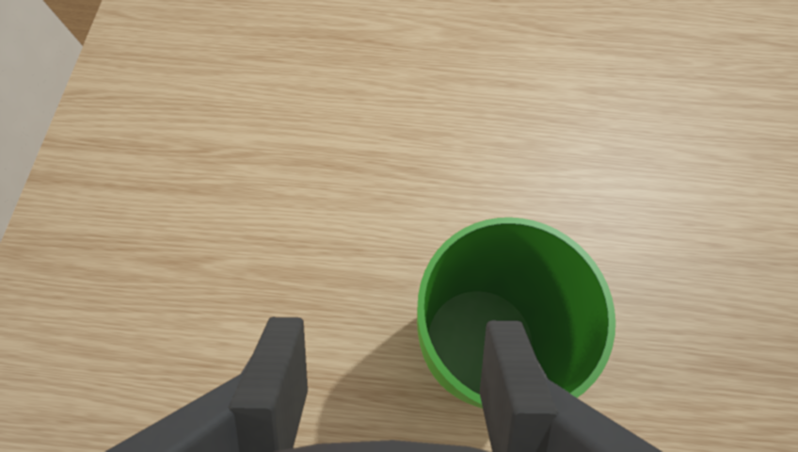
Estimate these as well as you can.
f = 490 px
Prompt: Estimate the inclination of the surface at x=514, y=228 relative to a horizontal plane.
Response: 89 deg

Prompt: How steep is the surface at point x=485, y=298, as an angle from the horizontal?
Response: 0 deg

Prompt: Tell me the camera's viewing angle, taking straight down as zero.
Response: 21 deg

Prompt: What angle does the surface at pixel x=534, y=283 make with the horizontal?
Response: 86 deg

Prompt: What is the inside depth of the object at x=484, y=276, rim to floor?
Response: 8 centimetres

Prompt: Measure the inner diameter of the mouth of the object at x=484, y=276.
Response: 6 centimetres

